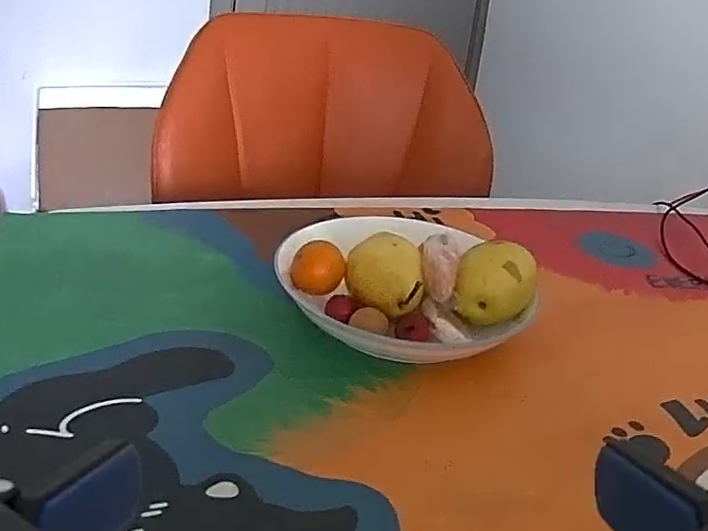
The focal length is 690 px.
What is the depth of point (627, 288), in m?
0.639
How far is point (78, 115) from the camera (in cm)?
179.2
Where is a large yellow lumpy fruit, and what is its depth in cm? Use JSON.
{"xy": [380, 264], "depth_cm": 49.1}
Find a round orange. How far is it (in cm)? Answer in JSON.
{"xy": [319, 264], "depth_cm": 50.4}
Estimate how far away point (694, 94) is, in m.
1.280
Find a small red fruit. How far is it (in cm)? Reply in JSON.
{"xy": [412, 327], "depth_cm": 48.1}
